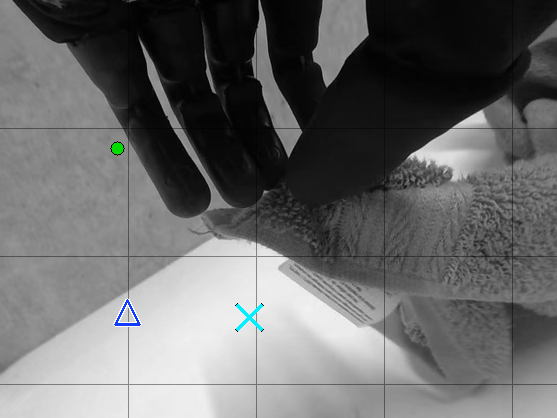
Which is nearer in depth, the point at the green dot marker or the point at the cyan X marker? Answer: point at the cyan X marker
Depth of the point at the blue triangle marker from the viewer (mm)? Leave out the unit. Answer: 548
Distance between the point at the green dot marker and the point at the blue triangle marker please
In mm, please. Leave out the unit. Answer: 284
